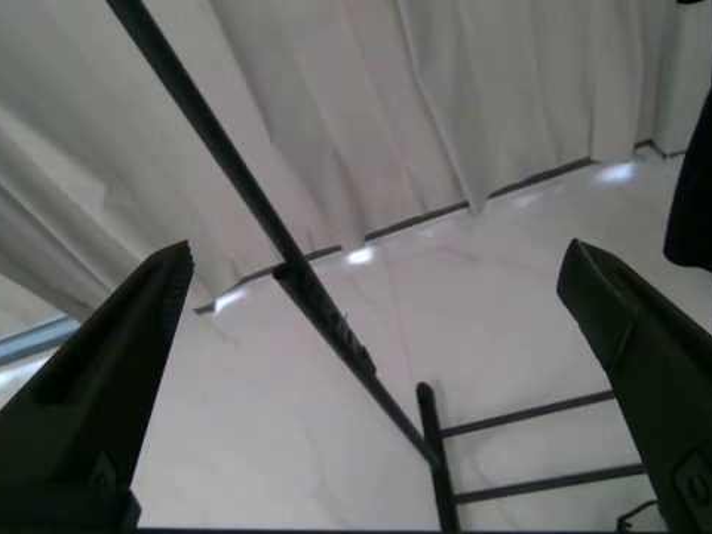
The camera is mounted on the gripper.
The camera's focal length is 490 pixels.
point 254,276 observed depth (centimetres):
162
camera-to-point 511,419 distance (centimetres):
109
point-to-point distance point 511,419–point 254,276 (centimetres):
92
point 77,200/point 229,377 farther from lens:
point 229,377
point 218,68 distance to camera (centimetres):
111
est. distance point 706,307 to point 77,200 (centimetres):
154
